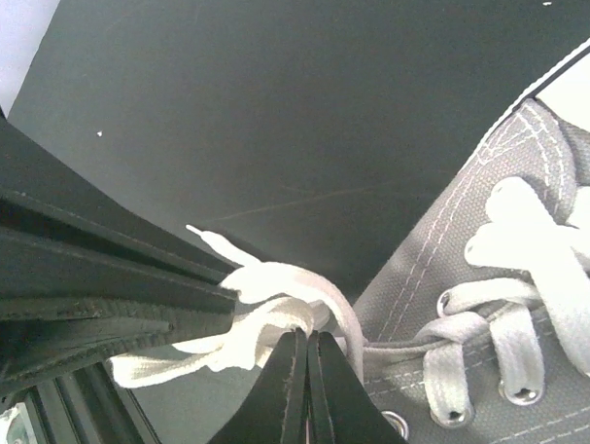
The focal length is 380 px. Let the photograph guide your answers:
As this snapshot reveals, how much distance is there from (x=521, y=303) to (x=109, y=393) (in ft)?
0.834

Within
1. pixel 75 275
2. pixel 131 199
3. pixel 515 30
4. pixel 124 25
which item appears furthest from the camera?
pixel 124 25

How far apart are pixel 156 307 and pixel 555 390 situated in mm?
89

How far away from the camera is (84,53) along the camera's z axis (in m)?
0.385

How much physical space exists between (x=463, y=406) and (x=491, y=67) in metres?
0.127

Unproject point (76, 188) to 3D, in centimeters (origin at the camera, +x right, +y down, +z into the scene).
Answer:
(-5.0, -0.8, 8.7)

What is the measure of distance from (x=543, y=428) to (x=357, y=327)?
45 mm

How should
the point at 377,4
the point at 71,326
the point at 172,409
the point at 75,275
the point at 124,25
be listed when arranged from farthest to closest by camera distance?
the point at 124,25 > the point at 172,409 > the point at 377,4 > the point at 71,326 > the point at 75,275

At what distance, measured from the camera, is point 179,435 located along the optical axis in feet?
0.669

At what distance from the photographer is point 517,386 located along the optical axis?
8.0cm

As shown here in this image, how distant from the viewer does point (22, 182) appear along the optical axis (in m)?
0.080

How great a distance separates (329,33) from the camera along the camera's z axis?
0.657 feet

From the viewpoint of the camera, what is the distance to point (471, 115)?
148 mm

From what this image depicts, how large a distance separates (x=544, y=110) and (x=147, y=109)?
0.877 ft

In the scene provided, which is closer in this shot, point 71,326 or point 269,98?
point 71,326

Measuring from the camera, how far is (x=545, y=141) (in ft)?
0.303

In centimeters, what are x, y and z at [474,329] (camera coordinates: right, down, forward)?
(3.9, 2.3, 8.2)

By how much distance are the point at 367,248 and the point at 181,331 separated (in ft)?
0.300

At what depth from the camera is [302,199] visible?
0.188 m

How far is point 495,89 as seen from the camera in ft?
0.477

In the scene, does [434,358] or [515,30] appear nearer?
[434,358]

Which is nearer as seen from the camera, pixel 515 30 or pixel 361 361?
pixel 361 361

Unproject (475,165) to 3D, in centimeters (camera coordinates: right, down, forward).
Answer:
(5.1, -1.6, 10.7)
